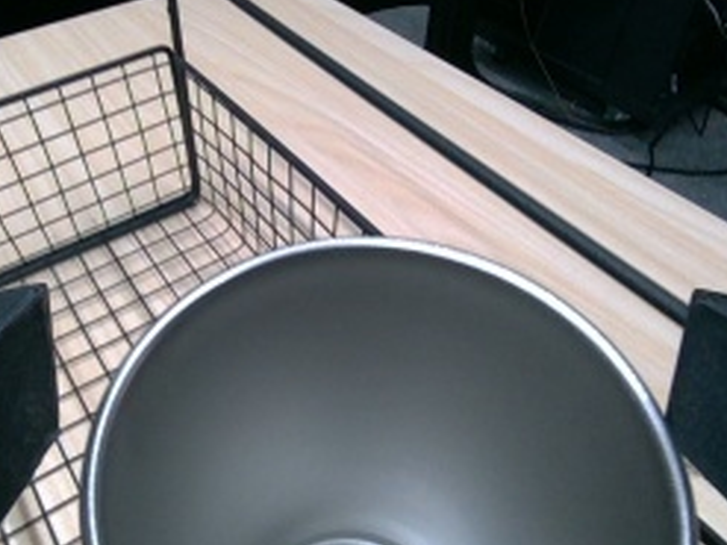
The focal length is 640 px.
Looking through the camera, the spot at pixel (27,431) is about 76 millimetres away.
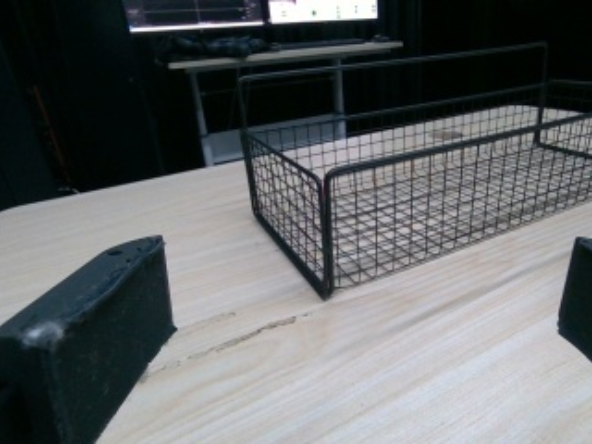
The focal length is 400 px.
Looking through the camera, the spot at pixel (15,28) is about 1468 millimetres away.
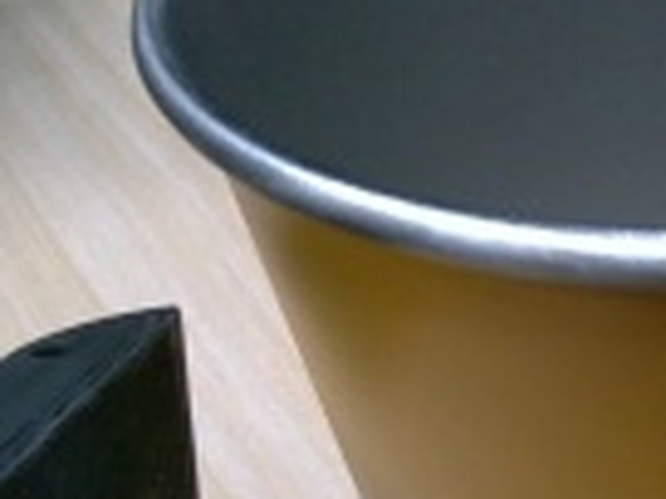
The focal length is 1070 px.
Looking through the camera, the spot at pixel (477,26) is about 125 millimetres away.
